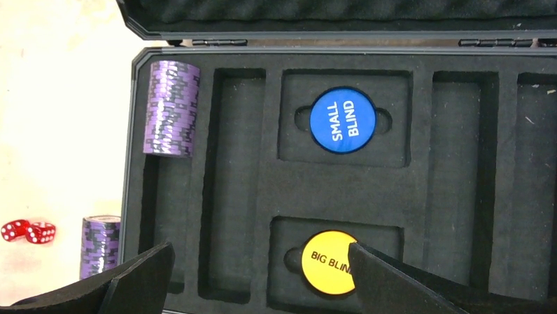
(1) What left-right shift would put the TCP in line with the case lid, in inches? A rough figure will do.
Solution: Left by 3 inches
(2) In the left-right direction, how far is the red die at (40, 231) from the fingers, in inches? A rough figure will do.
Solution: Left by 9 inches
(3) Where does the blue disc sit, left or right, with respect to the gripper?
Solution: Right
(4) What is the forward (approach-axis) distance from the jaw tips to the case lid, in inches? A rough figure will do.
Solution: About 7 inches
